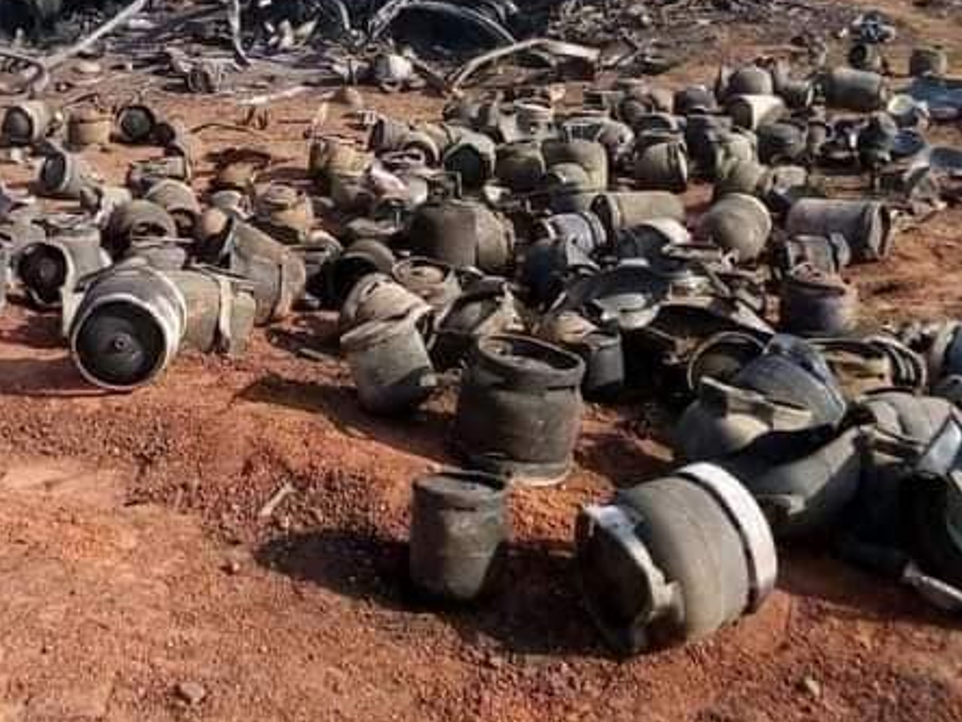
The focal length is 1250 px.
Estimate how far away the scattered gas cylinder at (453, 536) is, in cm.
352.9
